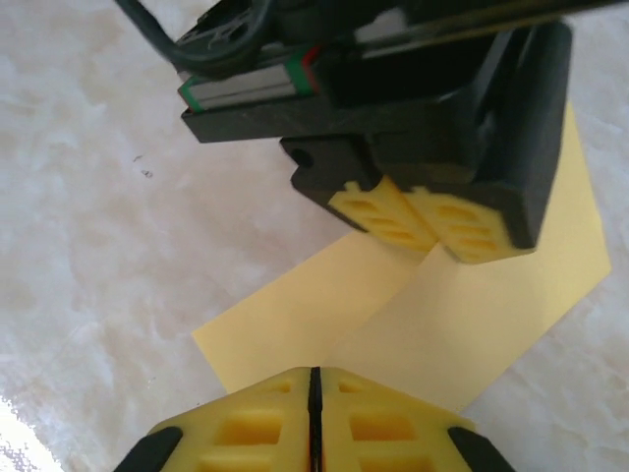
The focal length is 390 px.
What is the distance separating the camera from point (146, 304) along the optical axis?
0.540 feet

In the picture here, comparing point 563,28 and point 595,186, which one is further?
point 595,186

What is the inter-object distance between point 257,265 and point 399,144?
0.121 m

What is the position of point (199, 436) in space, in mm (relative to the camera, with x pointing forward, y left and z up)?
(62, 19, -32)

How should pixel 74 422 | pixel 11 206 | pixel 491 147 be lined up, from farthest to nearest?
pixel 11 206
pixel 74 422
pixel 491 147

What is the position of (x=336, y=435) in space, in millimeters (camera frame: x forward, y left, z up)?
(62, -4, -32)

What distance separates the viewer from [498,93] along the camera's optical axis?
8.1 cm

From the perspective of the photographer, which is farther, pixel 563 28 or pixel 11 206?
pixel 11 206

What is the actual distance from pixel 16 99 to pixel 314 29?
0.193m

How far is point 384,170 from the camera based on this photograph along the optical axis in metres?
0.077

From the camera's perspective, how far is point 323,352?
0.171 metres

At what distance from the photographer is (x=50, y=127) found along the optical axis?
0.604ft

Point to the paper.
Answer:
(472,315)

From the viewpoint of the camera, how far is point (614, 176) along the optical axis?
0.792 feet

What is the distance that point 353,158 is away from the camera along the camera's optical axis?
8.4cm

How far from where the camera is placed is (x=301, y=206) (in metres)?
0.194

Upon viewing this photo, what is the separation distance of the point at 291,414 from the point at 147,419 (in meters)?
0.109

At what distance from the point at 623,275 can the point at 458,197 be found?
0.203 meters
